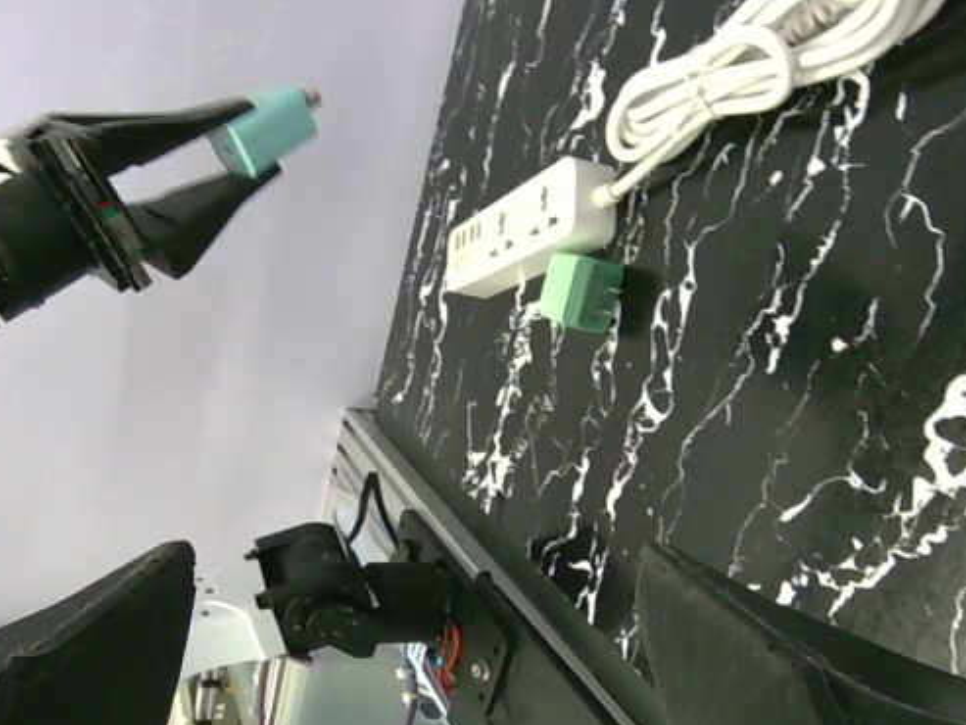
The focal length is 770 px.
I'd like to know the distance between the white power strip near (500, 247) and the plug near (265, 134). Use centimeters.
19.3 centimeters.
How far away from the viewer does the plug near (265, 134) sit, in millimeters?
378 millimeters.
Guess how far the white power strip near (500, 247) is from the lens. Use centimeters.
51.9 centimeters.
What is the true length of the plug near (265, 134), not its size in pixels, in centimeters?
6.0 centimeters.
